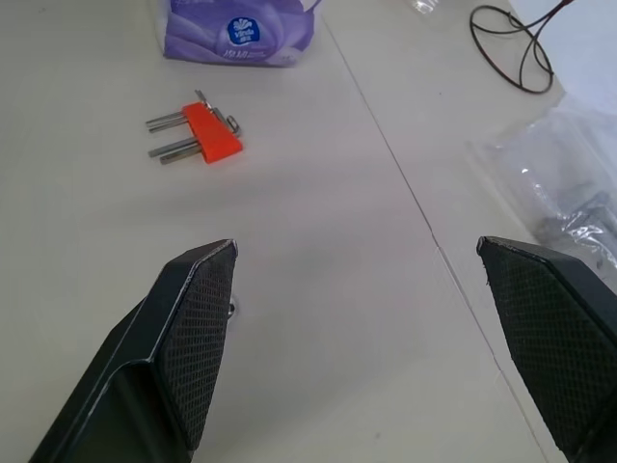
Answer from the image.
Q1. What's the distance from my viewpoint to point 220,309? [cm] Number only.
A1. 8.8

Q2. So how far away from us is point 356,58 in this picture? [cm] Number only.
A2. 41.9

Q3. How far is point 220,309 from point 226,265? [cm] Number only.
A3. 1.3

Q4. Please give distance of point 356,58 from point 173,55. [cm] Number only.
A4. 20.8

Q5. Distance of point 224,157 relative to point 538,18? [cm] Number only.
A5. 55.9

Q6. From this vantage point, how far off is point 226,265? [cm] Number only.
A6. 9.7

